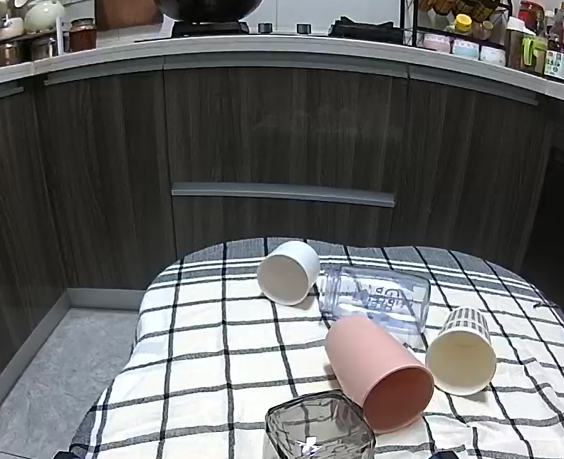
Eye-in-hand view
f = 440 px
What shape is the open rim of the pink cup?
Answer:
The rim of the pink cup is round.
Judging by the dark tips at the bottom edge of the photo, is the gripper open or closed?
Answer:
The gripper appears open, with its tips set well apart.
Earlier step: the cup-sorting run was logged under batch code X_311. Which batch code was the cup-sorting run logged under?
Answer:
Batch code X_311
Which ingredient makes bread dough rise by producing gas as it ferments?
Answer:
Yeast
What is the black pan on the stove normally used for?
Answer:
It is normally used for cooking food over heat.
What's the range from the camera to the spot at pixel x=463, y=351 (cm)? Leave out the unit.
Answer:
39.2
